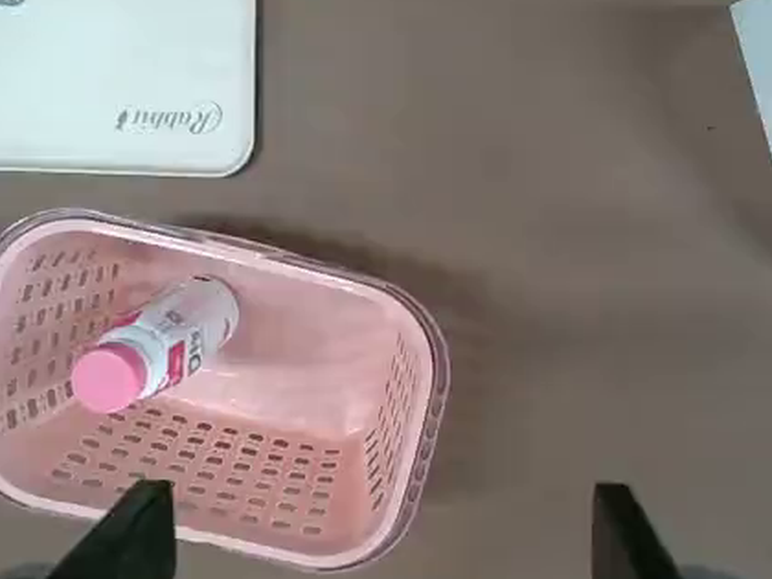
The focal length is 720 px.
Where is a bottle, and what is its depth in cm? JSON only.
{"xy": [162, 342], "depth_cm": 44.6}
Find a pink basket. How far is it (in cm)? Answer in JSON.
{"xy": [295, 449], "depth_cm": 59.7}
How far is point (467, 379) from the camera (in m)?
0.628
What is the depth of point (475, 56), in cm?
59.2
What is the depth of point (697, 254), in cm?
61.9
